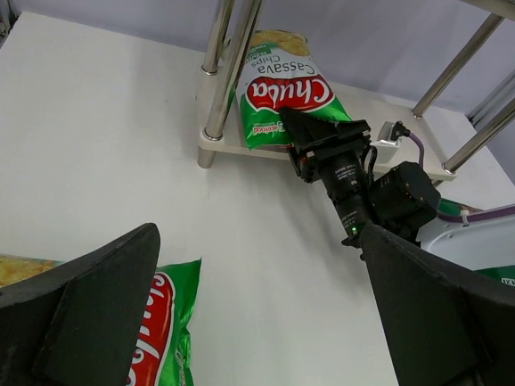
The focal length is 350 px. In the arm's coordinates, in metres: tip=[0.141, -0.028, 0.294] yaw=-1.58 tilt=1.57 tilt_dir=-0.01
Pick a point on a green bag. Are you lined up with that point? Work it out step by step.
Green bag: pixel (160, 374)
Spot straight below the gripper: (183, 364)
Error right in the picture ≈ -0.019 m
Error up in the picture ≈ -0.013 m
Picture right, in the arm's axes = (cos(yaw), sin(yaw)) = (cos(-1.58), sin(-1.58)) = (-0.009, -1.000)
Picture up, in the arm's axes = (-sin(yaw), cos(yaw)) = (1.000, -0.009)
Move = error right × picture right + error up × picture up = -0.019 × (-0.009, -1.000) + (-0.013) × (1.000, -0.009) = (-0.013, 0.019) m
Goal = tip + move = (0.141, -0.028) + (-0.013, 0.019) = (0.128, -0.009) m
Length of the move = √((-0.013)² + 0.019²) = 0.023 m
Lined up (within 0.02 m)? 0.023 ≥ 0.02, so no
